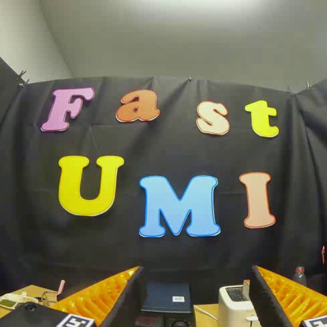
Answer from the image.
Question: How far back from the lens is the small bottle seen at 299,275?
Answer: Approx. 503 millimeters.

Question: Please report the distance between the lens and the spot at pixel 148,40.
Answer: Approx. 2554 millimeters.

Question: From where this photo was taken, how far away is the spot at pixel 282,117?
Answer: Approx. 1152 millimeters.

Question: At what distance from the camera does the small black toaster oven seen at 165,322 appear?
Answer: Approx. 358 millimeters.

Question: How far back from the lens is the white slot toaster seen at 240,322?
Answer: Approx. 366 millimeters.

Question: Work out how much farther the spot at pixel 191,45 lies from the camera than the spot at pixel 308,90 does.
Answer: Approx. 1394 millimeters.

